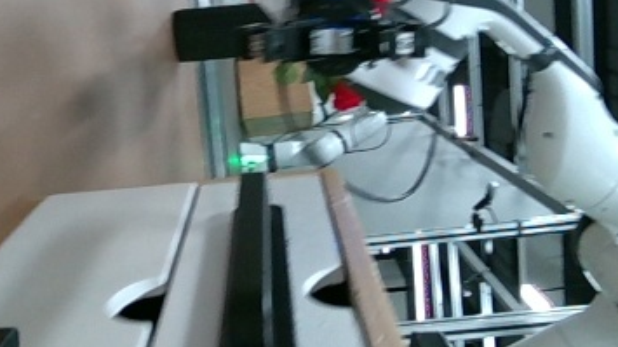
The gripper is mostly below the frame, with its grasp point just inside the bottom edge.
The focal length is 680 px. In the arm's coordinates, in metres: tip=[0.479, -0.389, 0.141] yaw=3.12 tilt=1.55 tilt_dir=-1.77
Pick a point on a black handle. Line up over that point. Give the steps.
Black handle: at (255, 335)
Going straight down, the gripper lands: left of the image
Error right in the image ≈ 0.020 m
Error up in the image ≈ 0.031 m
Image right, in the arm's axes = (cos(yaw), sin(yaw)) = (cos(3.12), sin(3.12)) = (-1.000, 0.022)
Image up, in the arm's axes = (-sin(yaw), cos(yaw)) = (-0.022, -1.000)
Move = error right * image right + error up * image up = 0.020 * (-1.000, 0.022) + 0.031 * (-0.022, -1.000) = (-0.021, -0.031) m
Target = tip + move = (0.479, -0.389) + (-0.021, -0.031) = (0.458, -0.420) m
Length of the move = sqrt((-0.021)^2 + (-0.031)^2) = 0.037 m
Already lined up (within 0.02 m)? 0.037 >= 0.02, so no
